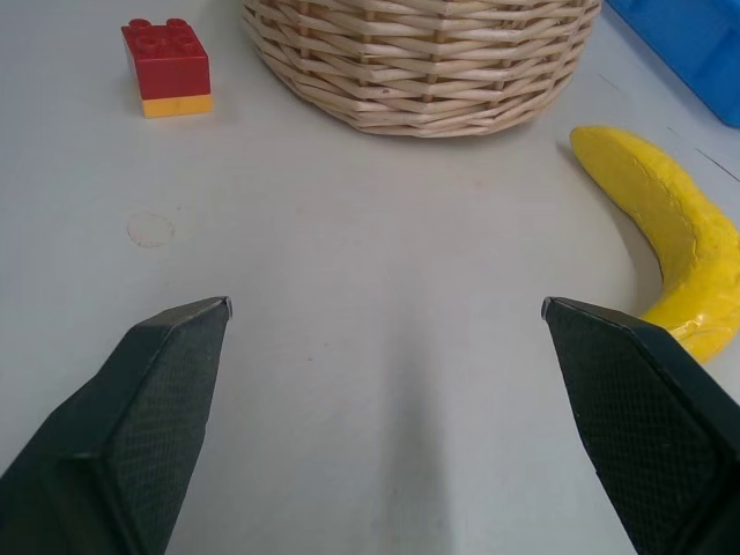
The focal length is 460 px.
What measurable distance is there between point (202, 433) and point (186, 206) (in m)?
0.130

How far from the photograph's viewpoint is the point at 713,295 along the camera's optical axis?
0.571 ft

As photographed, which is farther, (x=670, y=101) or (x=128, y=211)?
(x=670, y=101)

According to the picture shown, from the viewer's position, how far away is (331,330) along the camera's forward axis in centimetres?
16.8

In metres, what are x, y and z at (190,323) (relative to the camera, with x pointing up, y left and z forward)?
(-0.009, 0.030, 0.079)

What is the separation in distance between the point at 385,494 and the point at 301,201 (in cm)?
12.6

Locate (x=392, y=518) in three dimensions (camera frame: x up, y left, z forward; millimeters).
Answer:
(-72, -9, 132)

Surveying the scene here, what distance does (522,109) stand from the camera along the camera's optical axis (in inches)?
9.25

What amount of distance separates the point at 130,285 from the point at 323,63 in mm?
135

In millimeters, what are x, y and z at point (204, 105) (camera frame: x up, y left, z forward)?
(84, 78, 226)

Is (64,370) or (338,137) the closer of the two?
(64,370)

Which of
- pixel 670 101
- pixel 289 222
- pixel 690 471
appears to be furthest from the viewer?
pixel 670 101

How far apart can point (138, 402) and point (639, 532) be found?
0.075 metres

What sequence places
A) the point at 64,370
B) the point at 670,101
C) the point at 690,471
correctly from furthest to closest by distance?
1. the point at 670,101
2. the point at 64,370
3. the point at 690,471

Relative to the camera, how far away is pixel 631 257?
223 millimetres

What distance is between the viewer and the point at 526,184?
24.3 cm

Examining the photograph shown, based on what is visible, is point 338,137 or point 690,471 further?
point 338,137

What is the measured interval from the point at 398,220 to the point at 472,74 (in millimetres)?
74

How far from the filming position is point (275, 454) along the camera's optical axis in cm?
13.7

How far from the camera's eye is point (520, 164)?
25.2cm

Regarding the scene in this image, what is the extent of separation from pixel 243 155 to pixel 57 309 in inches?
4.16

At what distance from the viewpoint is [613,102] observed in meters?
0.319

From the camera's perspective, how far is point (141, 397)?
0.200 ft
